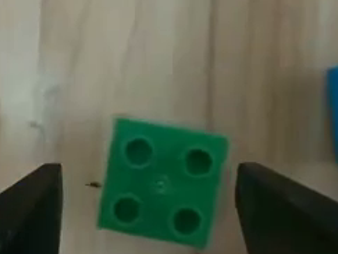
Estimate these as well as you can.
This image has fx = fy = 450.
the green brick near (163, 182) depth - 12.6 cm.
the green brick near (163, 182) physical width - 3.1 cm.
